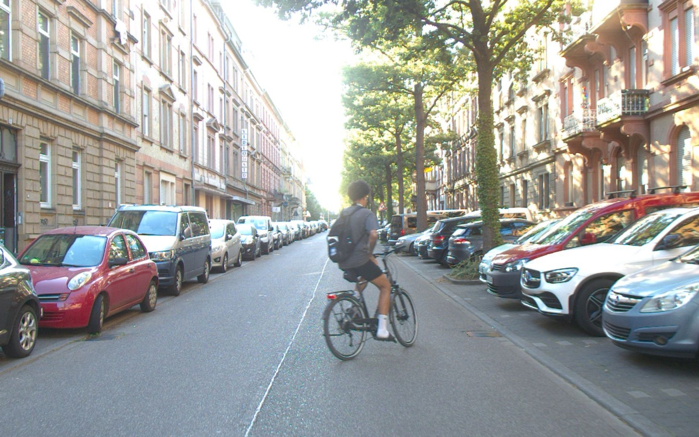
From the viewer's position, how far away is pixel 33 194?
63.7 ft

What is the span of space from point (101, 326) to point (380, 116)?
31.8m

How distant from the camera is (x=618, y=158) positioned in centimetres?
2691

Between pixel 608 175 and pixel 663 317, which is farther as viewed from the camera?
pixel 608 175

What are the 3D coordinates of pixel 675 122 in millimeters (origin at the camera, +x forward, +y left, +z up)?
(21438, -10436, 2922)

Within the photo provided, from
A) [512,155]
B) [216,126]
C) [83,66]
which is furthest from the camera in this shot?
[216,126]

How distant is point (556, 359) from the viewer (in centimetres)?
739

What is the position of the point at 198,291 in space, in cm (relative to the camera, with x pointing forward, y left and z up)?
(1537, 351, -162)

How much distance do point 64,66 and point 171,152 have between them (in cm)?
1329

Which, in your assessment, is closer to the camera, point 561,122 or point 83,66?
point 83,66

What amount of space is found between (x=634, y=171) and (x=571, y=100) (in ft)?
24.5

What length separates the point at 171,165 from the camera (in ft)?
114

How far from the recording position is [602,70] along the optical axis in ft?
91.8

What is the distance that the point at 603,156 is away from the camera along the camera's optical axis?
27.3 metres

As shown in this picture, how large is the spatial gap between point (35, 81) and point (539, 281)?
16501mm

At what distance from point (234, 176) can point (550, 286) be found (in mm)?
47287

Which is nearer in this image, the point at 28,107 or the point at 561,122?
the point at 28,107

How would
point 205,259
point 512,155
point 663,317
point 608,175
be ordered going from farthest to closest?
1. point 512,155
2. point 608,175
3. point 205,259
4. point 663,317

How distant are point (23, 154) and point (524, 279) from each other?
15.2 m

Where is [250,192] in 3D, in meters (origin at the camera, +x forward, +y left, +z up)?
(62.54, 9.36, 2.37)

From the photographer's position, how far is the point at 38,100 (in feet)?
64.9

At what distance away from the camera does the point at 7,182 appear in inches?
738

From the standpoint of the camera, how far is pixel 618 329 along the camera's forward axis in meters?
7.20
